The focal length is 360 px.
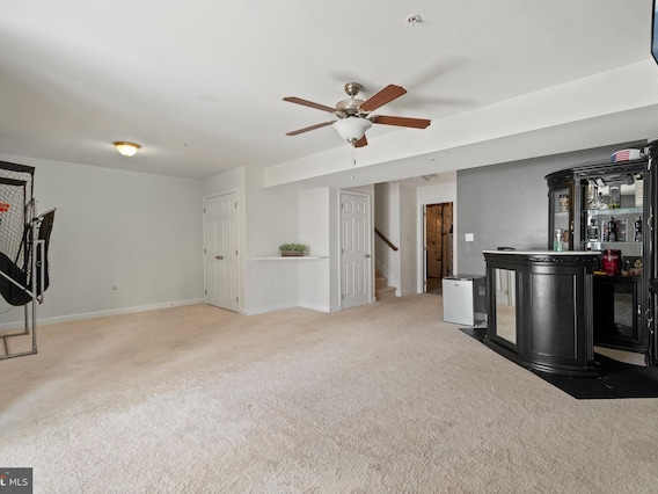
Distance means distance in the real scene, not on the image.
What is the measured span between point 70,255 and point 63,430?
399 centimetres

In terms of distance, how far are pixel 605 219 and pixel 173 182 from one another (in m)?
6.40

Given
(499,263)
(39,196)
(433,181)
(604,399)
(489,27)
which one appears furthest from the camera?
(433,181)

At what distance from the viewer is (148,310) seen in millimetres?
6160

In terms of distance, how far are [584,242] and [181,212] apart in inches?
241

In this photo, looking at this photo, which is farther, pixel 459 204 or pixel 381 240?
pixel 381 240

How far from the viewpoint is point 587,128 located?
308 centimetres

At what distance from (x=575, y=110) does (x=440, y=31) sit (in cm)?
146

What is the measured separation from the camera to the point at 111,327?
4.99 metres

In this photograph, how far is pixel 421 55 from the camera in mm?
2492

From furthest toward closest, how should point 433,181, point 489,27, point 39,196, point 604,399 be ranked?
1. point 433,181
2. point 39,196
3. point 604,399
4. point 489,27

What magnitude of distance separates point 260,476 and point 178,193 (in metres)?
5.74

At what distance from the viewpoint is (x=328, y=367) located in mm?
3367

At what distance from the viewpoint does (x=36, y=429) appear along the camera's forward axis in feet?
7.41

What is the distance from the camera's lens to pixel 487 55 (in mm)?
2495

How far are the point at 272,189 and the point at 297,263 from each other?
1.40 metres

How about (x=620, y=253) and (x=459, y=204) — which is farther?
(x=459, y=204)

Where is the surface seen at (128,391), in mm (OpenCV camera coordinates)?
(-1590, 1141, 2827)

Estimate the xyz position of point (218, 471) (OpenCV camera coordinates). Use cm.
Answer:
(-57, 116, 185)

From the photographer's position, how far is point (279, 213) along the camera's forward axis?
20.6ft

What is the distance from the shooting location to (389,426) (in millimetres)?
2292

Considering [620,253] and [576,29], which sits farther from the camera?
[620,253]

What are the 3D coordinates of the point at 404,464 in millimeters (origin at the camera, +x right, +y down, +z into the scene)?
(397, 1140, 1900)
